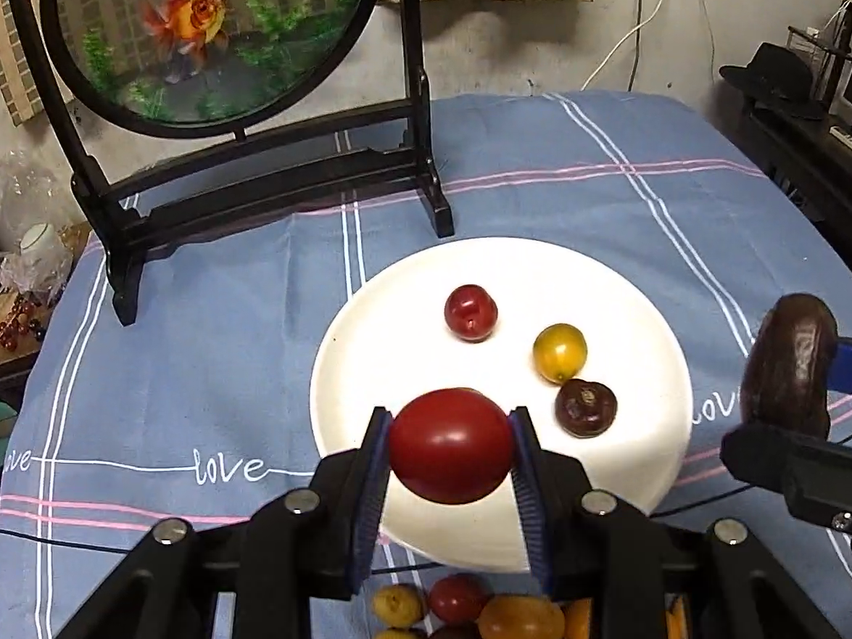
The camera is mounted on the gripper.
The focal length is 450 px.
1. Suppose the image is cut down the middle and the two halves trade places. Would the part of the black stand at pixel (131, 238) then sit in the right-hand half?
Yes
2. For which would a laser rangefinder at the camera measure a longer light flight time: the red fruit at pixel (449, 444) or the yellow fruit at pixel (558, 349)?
The yellow fruit
